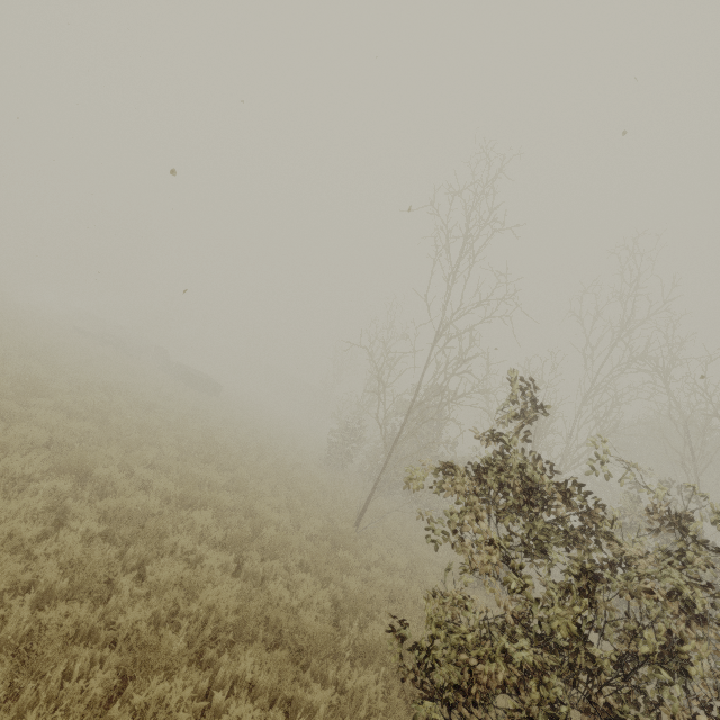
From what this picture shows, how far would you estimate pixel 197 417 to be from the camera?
55.7 ft

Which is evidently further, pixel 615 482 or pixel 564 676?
pixel 615 482

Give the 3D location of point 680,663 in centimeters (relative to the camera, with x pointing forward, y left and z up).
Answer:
(360, -320, -303)

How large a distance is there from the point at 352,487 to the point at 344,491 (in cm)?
302

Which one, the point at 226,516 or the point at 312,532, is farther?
the point at 312,532

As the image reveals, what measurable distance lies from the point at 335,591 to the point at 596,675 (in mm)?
4708

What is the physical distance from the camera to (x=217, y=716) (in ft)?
13.1

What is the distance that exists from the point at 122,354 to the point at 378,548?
2448cm

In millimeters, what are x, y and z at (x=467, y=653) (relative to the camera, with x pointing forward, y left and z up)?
(4258, -1271, -3466)

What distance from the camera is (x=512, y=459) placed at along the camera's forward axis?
13.0 ft

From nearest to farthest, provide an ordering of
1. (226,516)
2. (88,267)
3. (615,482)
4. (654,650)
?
(654,650) < (226,516) < (615,482) < (88,267)

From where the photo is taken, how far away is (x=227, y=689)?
422cm

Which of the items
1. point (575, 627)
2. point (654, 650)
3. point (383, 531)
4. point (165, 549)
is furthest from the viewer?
point (383, 531)

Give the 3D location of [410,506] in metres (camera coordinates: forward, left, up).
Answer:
(20.34, -2.83, -8.30)

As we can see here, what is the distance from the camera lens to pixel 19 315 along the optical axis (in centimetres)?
2173

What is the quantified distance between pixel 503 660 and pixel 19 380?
13263 mm

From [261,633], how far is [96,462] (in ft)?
18.1

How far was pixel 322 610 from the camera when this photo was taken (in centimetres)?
664

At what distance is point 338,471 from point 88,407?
12.7 meters

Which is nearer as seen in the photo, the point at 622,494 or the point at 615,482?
the point at 622,494

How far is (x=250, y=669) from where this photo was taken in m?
4.34

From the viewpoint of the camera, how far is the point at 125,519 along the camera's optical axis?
253 inches

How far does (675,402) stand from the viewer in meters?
12.7
